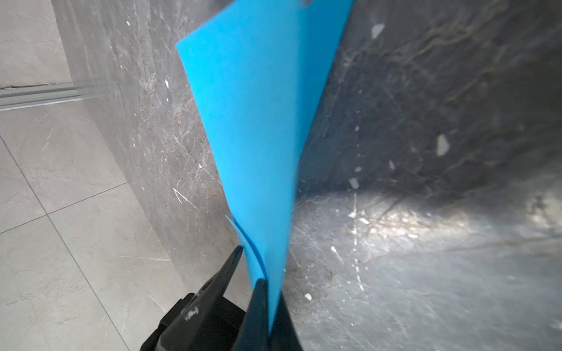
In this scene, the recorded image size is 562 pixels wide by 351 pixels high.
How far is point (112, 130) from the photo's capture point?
1.370 feet

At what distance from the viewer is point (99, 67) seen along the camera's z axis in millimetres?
307

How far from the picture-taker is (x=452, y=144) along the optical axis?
0.069 metres

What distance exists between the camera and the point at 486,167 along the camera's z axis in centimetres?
6.5

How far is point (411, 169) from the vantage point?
8.0 centimetres

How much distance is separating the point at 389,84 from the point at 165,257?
28.83 inches

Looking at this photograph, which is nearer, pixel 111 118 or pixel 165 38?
pixel 165 38

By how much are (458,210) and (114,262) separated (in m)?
0.737

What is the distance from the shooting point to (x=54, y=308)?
1.561 feet

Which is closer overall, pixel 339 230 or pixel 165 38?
pixel 339 230

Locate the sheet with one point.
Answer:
[258,121]

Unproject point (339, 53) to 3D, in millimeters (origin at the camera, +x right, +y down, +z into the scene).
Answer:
(29, -47, 81)

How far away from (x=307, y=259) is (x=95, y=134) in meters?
0.731

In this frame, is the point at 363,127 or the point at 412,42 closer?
the point at 412,42

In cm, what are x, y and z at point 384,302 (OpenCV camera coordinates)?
(6.7, 6.9, 11.5)

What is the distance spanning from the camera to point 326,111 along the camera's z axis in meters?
0.094

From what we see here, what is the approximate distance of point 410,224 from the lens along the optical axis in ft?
0.290

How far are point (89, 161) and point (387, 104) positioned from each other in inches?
29.68
